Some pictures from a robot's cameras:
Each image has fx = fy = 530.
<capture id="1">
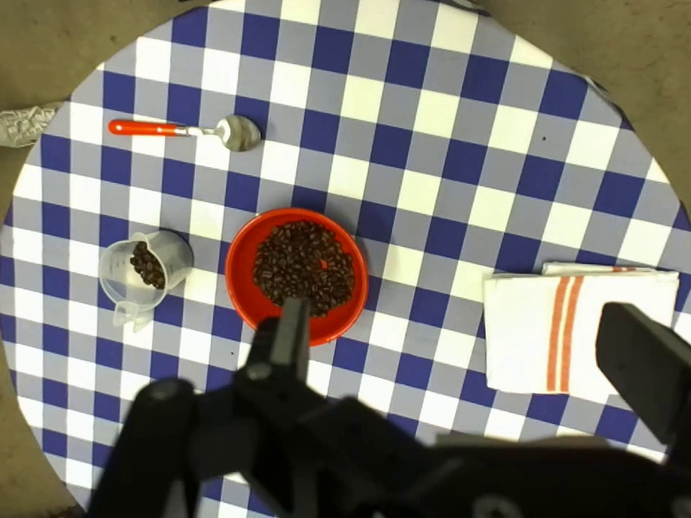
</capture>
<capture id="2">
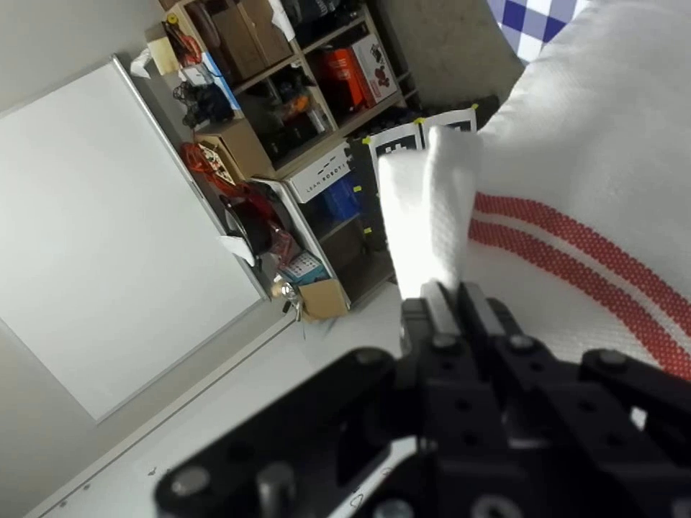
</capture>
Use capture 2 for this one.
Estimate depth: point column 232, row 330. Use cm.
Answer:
around 270.2 cm
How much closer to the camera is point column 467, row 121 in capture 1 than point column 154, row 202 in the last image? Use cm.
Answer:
185.8 cm
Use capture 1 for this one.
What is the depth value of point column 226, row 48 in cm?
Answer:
around 58.2 cm
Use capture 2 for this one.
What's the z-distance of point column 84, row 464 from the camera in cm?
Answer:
around 258.0 cm
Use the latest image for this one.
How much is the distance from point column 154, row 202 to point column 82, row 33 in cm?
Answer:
around 73.6 cm
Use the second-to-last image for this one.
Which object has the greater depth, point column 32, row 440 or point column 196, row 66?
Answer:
point column 32, row 440
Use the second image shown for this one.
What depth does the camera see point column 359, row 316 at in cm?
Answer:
around 236.7 cm
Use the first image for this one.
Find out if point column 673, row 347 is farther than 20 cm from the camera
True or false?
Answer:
false
